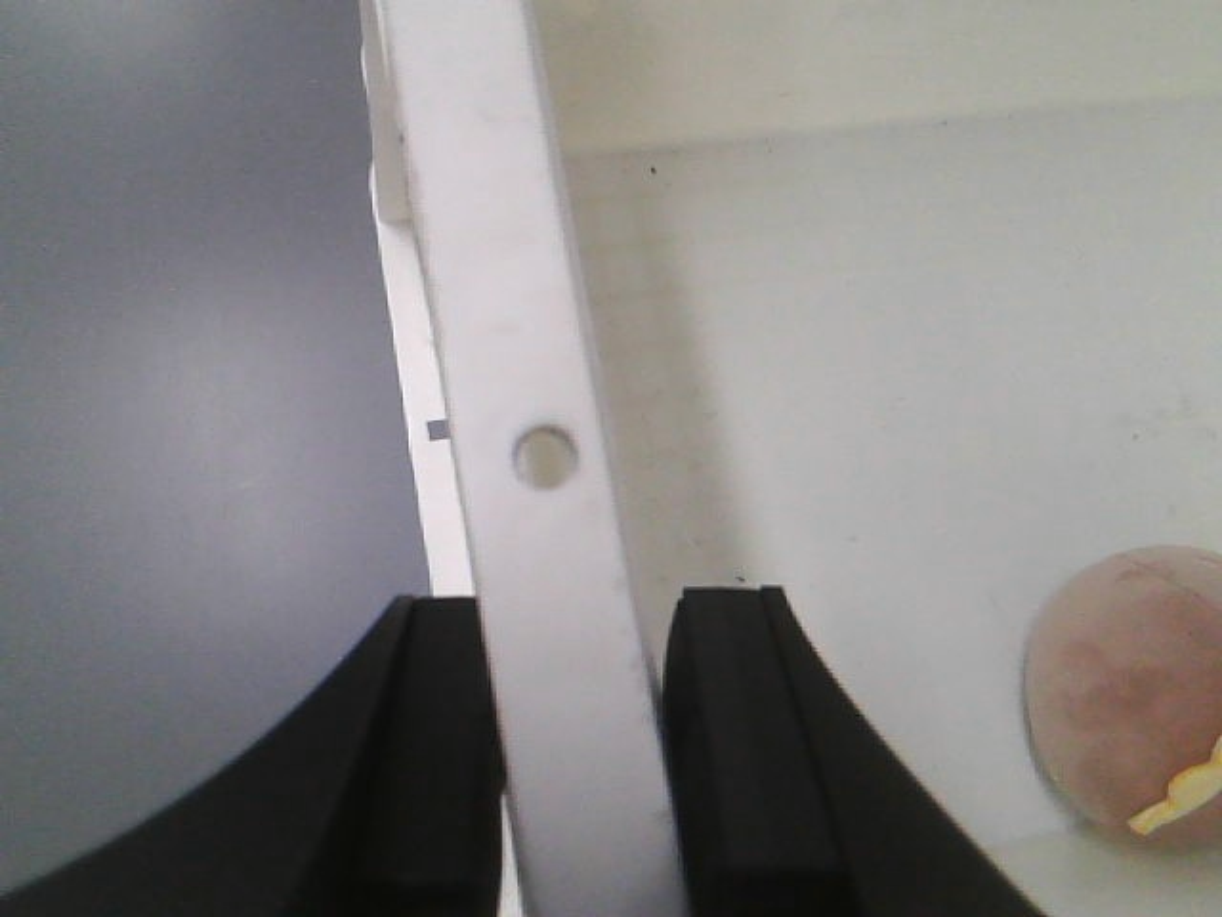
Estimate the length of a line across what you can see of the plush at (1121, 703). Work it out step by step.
Actual span ≈ 8.4 cm
Endpoints: (1121, 553), (1121, 843)
Span in pixels = 843 − 553 = 290 px
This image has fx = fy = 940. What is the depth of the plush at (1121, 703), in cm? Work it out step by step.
Distance from the camera = focal length × actual span ÷ span in pixels = 940 × 8.4 ÷ 290 = 27.2 cm
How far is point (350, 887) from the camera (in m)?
0.070
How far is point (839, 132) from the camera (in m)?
0.354
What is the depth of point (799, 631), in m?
0.096
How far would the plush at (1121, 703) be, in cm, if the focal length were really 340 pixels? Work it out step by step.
Distance from the camera = focal length × actual span ÷ span in pixels = 340 × 8.4 ÷ 290 = 9.8 cm
